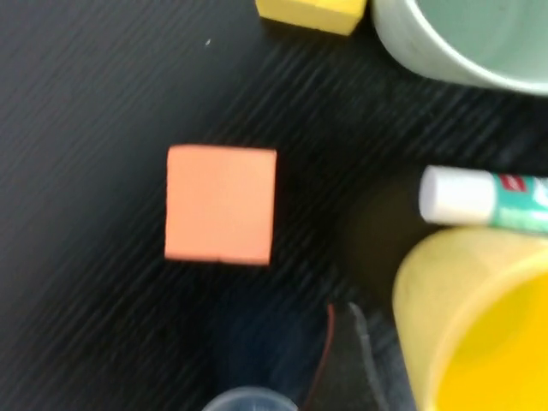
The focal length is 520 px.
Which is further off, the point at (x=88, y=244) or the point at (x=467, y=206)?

the point at (x=88, y=244)

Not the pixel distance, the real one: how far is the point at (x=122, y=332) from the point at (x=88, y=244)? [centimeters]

about 4.2 cm

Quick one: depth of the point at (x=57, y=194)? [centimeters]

about 23.1 cm

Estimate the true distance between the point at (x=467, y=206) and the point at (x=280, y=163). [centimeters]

about 7.8 cm

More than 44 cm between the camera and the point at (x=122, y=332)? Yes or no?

no

